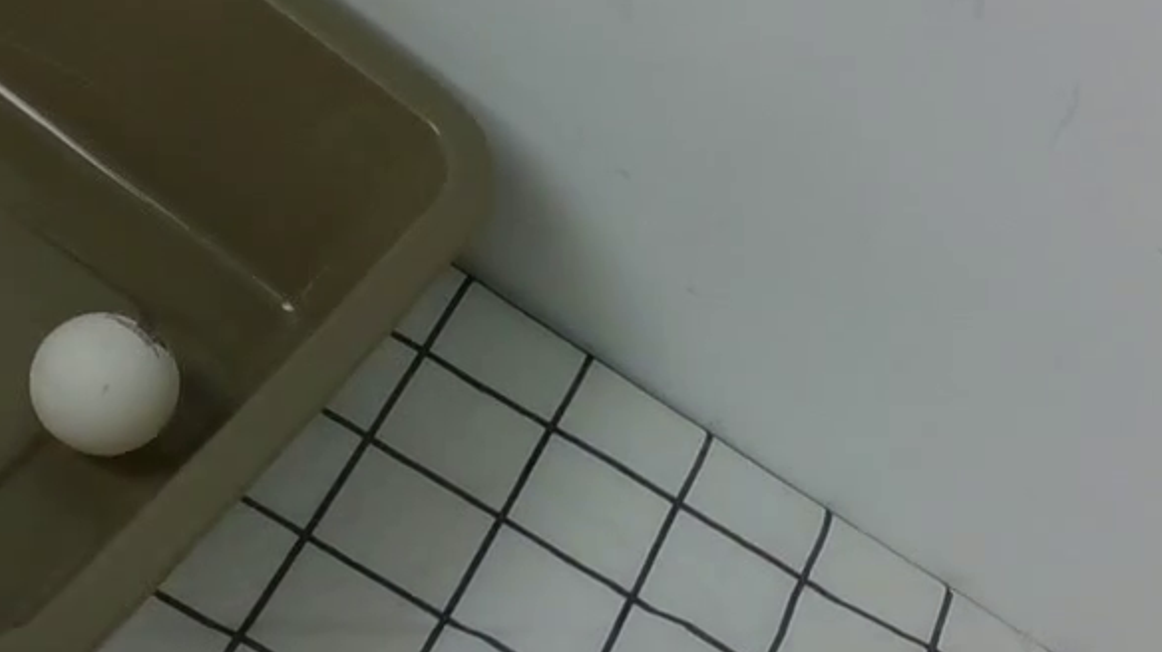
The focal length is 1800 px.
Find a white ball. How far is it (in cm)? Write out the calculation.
Pixel: (102, 376)
Opposite edges: (41, 342), (161, 426)
Span in pixels = sqrt((161 - 41)^2 + (426 - 342)^2) = 146 px
Real span: about 3.9 cm
Depth = focal length * real span / span in pixels = 1800 * 3.9 / 146 = 48.1 cm
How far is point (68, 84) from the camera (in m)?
0.56
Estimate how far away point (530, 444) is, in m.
0.57
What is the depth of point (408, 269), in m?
0.48
